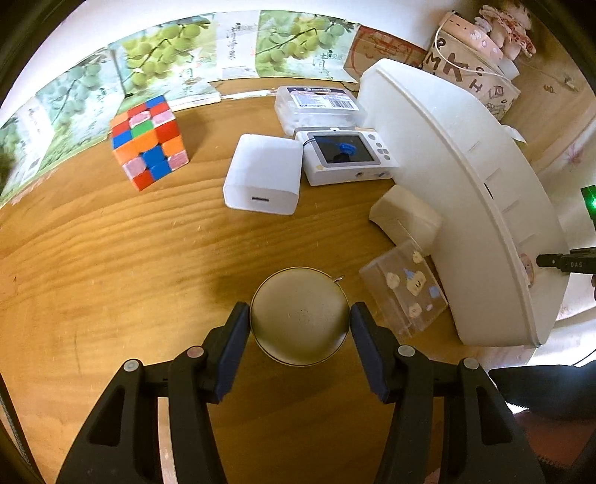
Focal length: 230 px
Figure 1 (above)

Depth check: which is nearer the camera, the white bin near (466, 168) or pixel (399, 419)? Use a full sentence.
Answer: In this photo, of the white bin near (466, 168) and pixel (399, 419), the one closer to the camera is pixel (399, 419).
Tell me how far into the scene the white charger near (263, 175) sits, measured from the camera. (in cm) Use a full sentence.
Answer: Relative to the camera, the white charger near (263, 175) sits at a depth of 15.0cm.
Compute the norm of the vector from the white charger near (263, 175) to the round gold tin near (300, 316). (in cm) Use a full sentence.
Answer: The distance of the white charger near (263, 175) from the round gold tin near (300, 316) is about 9.7cm.
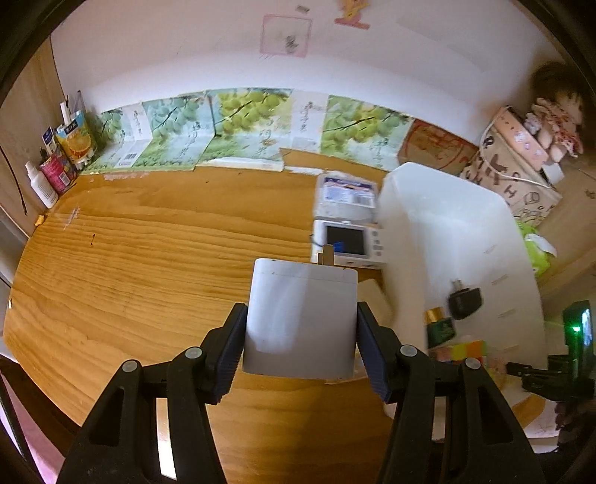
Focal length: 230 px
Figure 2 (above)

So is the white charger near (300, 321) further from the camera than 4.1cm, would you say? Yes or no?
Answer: yes
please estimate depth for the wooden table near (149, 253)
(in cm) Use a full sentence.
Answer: The wooden table near (149, 253) has a depth from the camera of 25.8cm.
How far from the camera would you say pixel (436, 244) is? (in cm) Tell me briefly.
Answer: The camera depth at pixel (436, 244) is 30.0cm.
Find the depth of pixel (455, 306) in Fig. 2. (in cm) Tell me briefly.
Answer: Pixel (455, 306) in Fig. 2 is at a depth of 24.4cm.
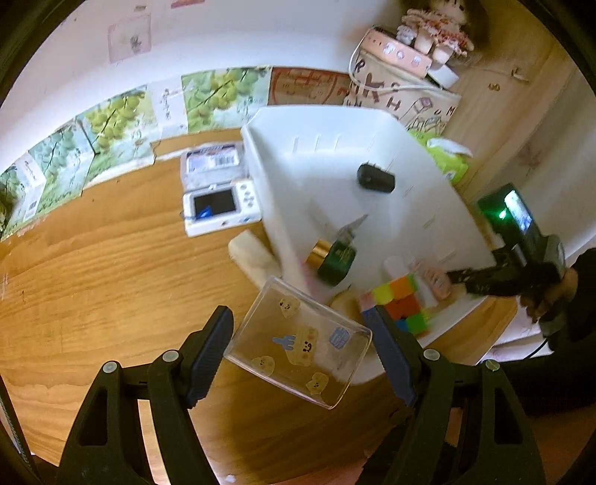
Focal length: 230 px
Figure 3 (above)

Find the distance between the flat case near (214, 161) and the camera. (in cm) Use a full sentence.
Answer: Measured from the camera, the flat case near (214, 161) is 26.6cm away.
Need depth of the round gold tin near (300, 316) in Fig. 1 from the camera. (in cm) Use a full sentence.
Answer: Looking through the camera, the round gold tin near (300, 316) in Fig. 1 is about 10.7cm away.
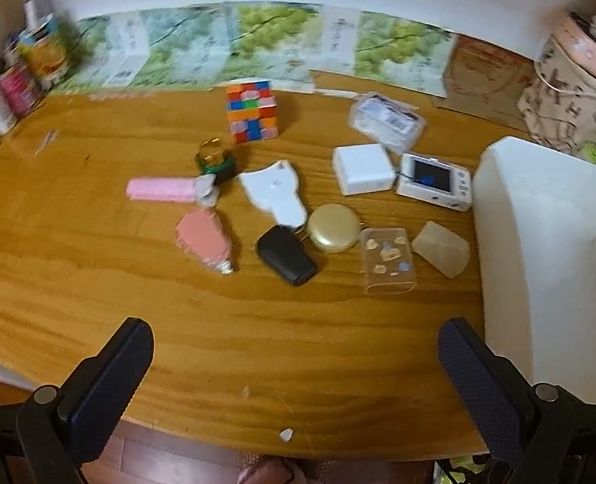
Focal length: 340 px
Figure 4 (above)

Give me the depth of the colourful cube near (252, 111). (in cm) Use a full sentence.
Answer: From the viewpoint of this photo, the colourful cube near (252, 111) is 36.4cm away.
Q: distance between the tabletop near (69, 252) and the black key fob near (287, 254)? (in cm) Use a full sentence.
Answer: The 3D distance between the tabletop near (69, 252) and the black key fob near (287, 254) comes to 24.4cm.
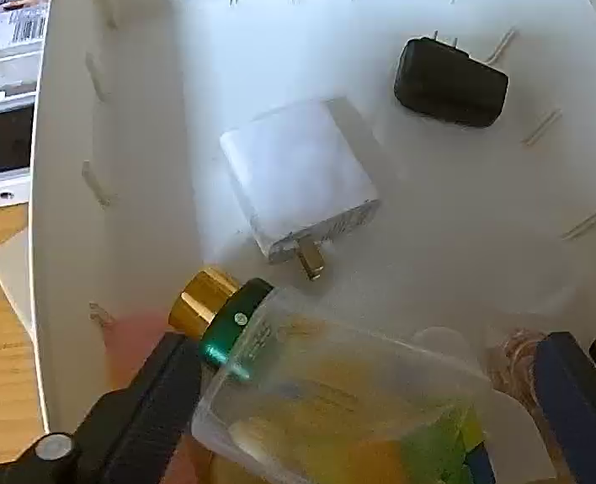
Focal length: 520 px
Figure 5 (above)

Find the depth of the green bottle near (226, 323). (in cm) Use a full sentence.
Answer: Relative to the camera, the green bottle near (226, 323) sits at a depth of 17.1cm.
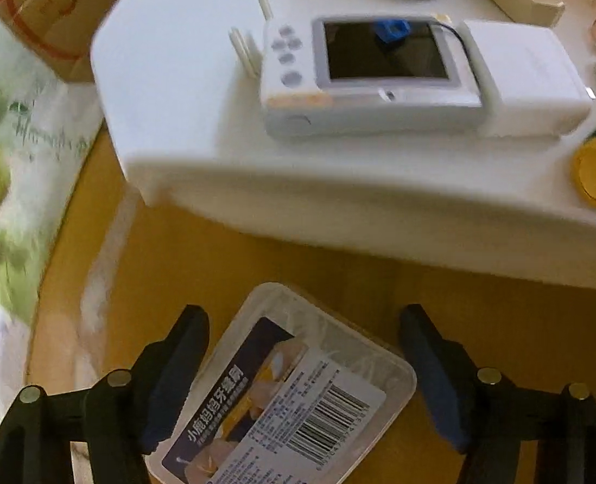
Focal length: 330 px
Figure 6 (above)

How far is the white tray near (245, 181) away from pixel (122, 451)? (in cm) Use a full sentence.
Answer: The real-world distance between the white tray near (245, 181) and pixel (122, 451) is approximately 6.0cm.
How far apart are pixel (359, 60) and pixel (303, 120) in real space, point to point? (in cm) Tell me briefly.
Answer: Straight-line distance, pixel (359, 60) to pixel (303, 120): 3.4cm.
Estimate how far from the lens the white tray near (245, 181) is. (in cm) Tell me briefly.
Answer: The camera depth at the white tray near (245, 181) is 5.3cm.
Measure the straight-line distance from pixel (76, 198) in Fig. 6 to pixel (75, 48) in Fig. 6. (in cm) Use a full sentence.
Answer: Between pixel (76, 198) in Fig. 6 and pixel (75, 48) in Fig. 6, the distance is 11.3cm.
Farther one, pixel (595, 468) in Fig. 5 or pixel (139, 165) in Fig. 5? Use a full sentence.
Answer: As for pixel (595, 468) in Fig. 5 and pixel (139, 165) in Fig. 5, the farther away is pixel (139, 165) in Fig. 5.
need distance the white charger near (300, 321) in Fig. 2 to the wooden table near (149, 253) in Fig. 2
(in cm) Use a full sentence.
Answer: The Euclidean distance from the white charger near (300, 321) in Fig. 2 to the wooden table near (149, 253) in Fig. 2 measures 25.7cm.
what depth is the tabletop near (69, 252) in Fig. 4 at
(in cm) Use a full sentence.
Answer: The distance from the camera to the tabletop near (69, 252) in Fig. 4 is 32.0cm.
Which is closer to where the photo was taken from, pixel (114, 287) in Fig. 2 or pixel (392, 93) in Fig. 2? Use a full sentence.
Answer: Between pixel (114, 287) in Fig. 2 and pixel (392, 93) in Fig. 2, the one that comes first in depth is pixel (114, 287) in Fig. 2.
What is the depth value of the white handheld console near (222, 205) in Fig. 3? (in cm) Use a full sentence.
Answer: The image puts the white handheld console near (222, 205) in Fig. 3 at a depth of 24.7cm.
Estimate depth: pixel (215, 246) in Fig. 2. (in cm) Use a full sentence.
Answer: In camera coordinates, pixel (215, 246) in Fig. 2 has a depth of 27.2cm.
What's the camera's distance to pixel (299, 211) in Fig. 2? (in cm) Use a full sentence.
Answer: Along the camera's viewing axis, pixel (299, 211) in Fig. 2 is 31.0cm out.
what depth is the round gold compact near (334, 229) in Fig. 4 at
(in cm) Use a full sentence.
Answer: Relative to the camera, the round gold compact near (334, 229) in Fig. 4 sits at a depth of 33.2cm.
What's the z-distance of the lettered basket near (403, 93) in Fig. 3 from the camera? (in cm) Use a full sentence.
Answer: The lettered basket near (403, 93) in Fig. 3 is at a depth of 27.3cm.
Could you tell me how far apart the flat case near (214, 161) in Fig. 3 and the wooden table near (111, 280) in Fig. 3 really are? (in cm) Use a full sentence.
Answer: The straight-line distance between the flat case near (214, 161) in Fig. 3 and the wooden table near (111, 280) in Fig. 3 is 20.0cm.
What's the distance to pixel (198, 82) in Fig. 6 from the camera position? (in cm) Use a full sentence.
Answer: The distance from the camera to pixel (198, 82) in Fig. 6 is 10.2cm.
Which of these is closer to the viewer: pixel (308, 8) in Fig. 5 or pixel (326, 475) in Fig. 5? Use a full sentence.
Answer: Between pixel (326, 475) in Fig. 5 and pixel (308, 8) in Fig. 5, the nearer to the camera turns out to be pixel (326, 475) in Fig. 5.
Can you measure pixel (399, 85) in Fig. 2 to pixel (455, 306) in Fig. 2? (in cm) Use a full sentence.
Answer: Pixel (399, 85) in Fig. 2 and pixel (455, 306) in Fig. 2 sit about 34.3cm from each other.
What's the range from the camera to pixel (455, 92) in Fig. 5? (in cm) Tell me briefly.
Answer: The depth of pixel (455, 92) in Fig. 5 is 24.8cm.
